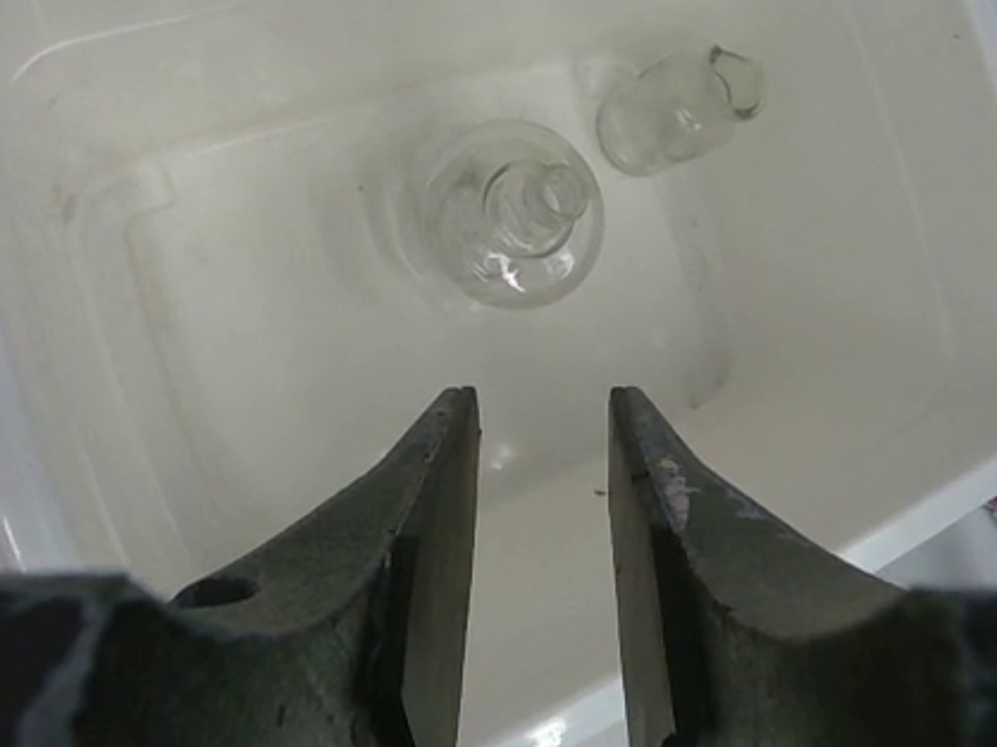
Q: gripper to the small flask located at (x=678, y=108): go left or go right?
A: right
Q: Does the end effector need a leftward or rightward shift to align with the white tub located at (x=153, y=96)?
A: left
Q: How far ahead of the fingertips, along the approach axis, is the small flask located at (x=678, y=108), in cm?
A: 23.7 cm
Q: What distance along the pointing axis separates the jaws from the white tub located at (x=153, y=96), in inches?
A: 6.6 in
